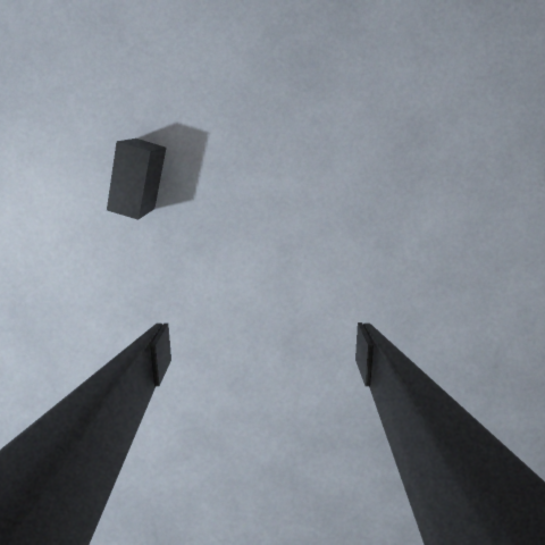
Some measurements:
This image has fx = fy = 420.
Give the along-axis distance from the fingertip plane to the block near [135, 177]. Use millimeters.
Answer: 131mm from the fingertips.
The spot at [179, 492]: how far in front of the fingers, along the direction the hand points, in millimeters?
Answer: 182mm in the pointing direction.
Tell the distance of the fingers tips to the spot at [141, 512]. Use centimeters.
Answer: 36.5cm.
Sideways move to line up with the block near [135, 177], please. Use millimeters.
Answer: It comes to 83mm left.
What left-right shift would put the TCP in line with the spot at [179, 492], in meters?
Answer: I'd say 0.086m left.
